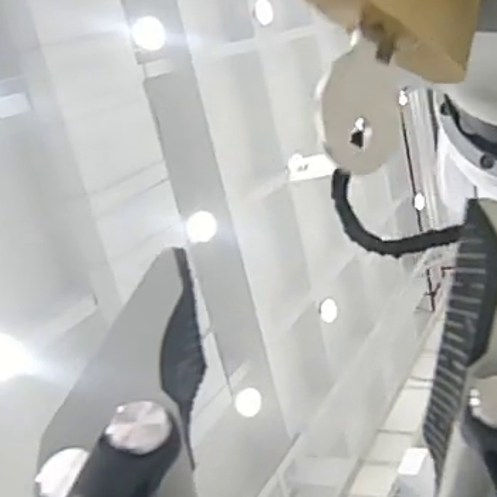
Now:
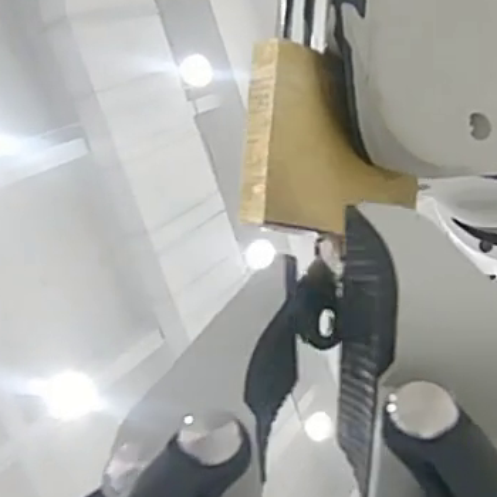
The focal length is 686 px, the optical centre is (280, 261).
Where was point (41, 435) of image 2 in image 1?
out of view
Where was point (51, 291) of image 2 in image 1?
out of view
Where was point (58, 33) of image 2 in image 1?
out of view
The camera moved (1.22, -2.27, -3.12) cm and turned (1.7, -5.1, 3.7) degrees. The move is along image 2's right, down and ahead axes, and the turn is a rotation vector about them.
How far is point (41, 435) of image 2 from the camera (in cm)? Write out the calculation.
Same point in image 1: out of view, so can't triangulate
Depth by eye: about 324.3 cm
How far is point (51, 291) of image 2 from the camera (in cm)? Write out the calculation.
Same point in image 1: out of view, so can't triangulate
Depth by eye: about 337.0 cm
